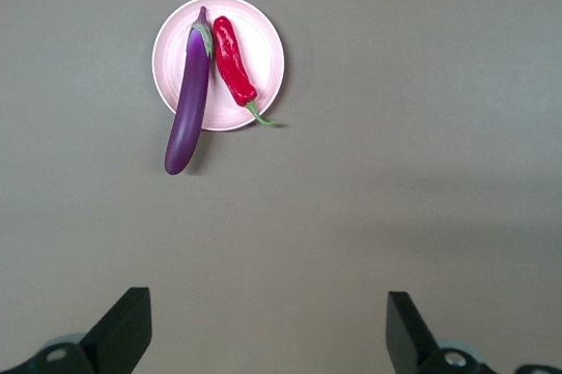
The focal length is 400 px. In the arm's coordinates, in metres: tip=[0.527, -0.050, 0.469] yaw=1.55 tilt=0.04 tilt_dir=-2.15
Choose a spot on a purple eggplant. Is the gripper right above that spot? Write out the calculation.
Purple eggplant: pixel (186, 127)
Where the gripper would land: (300, 182)
Offset right in the image ~ -0.158 m
Offset up in the image ~ 0.089 m
Image right, in the arm's axes = (cos(yaw), sin(yaw)) = (cos(1.55), sin(1.55)) = (0.021, 1.000)
Image up, in the arm's axes = (-sin(yaw), cos(yaw)) = (-1.000, 0.021)
Move = offset right * image right + offset up * image up = -0.158 * (0.021, 1.000) + 0.089 * (-1.000, 0.021) = (-0.092, -0.156) m
New position = tip + move = (0.527, -0.050) + (-0.092, -0.156) = (0.435, -0.206) m
Distance to move = sqrt((-0.092)**2 + (-0.156)**2) = 0.181 m
Lined up (within 0.02 m)? 0.181 >= 0.02, so no
